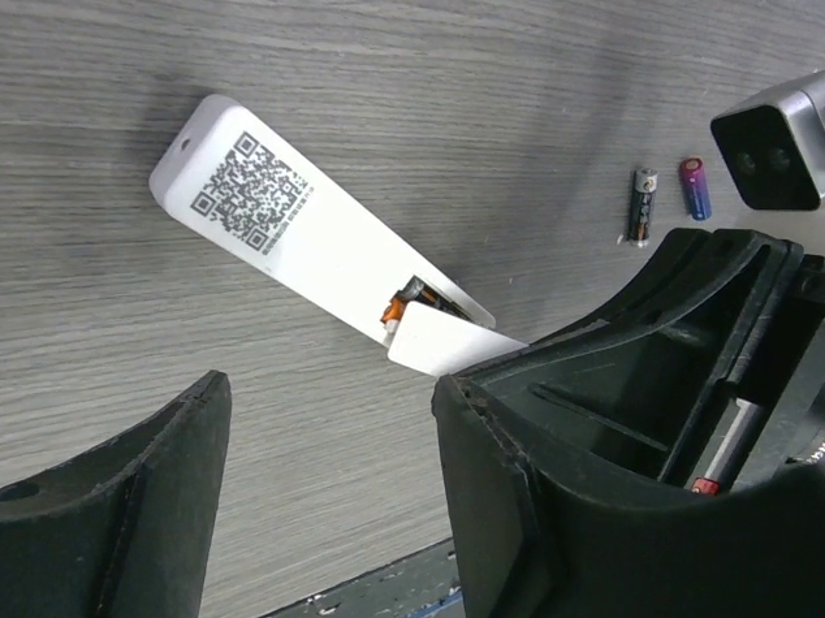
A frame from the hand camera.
How far must you still advance to be level with the dark battery near (646, 181)? -> 149 millimeters.
If the gripper moves 320 millimeters in the direction it points, is it still short of the purple battery near (691, 169), or not? -> No.
Is the purple battery near (691, 169) left or right of the robot hand? -> Right.
In the photo, does the dark battery near (646, 181) appear to the left of the hand? -> No.
